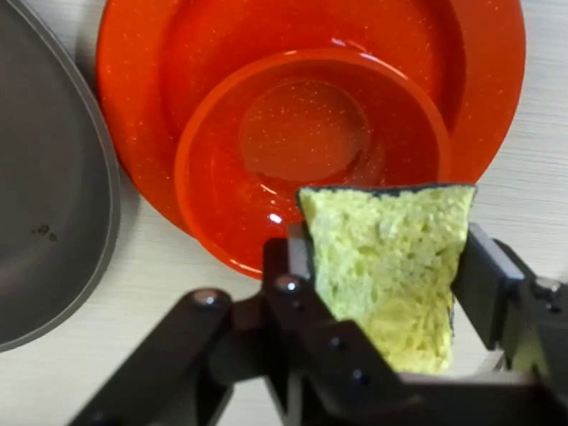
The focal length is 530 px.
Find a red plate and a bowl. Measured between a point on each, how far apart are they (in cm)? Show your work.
Red plate: at (222, 1), depth ≈ 31.1 cm
Bowl: at (318, 118), depth ≈ 34.8 cm
Difference in the image plane ≈ 8.7 cm
Depth difference = 34.8 - 31.1 = 3.7 cm
Straight-line distance = √(difference in the image plane² + depth difference²) = √(8.7² + 3.7²) = 9.5 cm
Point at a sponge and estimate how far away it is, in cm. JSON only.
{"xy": [388, 234], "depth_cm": 15.5}
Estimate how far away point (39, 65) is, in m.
0.326
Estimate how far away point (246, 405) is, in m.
0.514
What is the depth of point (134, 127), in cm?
33.9
